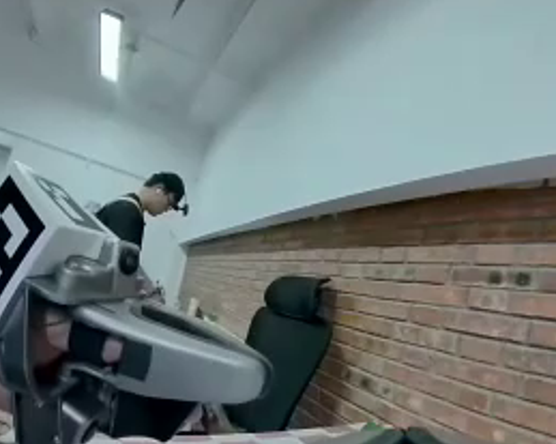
depth of the point at (335, 237) = 133.0 cm.
range to the point at (134, 333) = 14.5 cm.
the point at (477, 410) distance from lens = 54.4 cm.
camera depth of the point at (245, 415) = 107.2 cm.
the point at (488, 271) camera depth = 64.5 cm.
far object the point at (220, 393) vs the point at (179, 262) = The point at (179, 262).
the point at (488, 271) to the point at (335, 237) dist = 73.2 cm.
